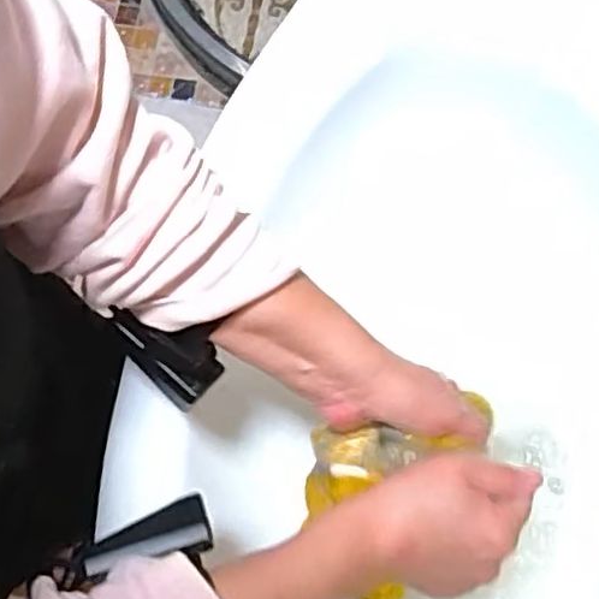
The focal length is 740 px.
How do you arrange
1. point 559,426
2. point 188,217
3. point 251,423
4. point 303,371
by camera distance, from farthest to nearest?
point 559,426 > point 251,423 > point 303,371 > point 188,217

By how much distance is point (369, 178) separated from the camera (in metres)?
0.59

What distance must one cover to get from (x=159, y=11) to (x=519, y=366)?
1167mm

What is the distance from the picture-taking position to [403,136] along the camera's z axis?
0.58 metres

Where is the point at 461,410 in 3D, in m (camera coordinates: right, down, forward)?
(0.099, 0.067, 0.457)

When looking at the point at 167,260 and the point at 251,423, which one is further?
the point at 251,423

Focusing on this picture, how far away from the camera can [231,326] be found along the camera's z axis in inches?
16.18

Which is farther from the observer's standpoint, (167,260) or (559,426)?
(559,426)

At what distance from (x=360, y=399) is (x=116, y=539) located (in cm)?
15.5

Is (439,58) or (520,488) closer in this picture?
(520,488)

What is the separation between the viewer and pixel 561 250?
593 millimetres

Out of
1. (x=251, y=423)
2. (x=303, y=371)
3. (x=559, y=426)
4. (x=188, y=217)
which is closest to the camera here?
(x=188, y=217)

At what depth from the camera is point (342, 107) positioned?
577 mm

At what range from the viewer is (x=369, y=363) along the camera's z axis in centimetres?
43.0

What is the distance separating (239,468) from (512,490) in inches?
7.78

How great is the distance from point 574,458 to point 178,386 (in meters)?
0.36

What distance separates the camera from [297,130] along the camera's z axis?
57.6 centimetres

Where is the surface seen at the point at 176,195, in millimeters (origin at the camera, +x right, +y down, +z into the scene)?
(-63, -53, 376)

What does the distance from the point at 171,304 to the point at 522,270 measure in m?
0.33

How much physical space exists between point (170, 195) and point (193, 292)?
0.05 m

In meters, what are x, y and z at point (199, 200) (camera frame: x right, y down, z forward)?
(-0.052, -0.052, 0.382)

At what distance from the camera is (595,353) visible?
60.8cm

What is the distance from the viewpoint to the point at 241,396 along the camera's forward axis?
54.3 cm
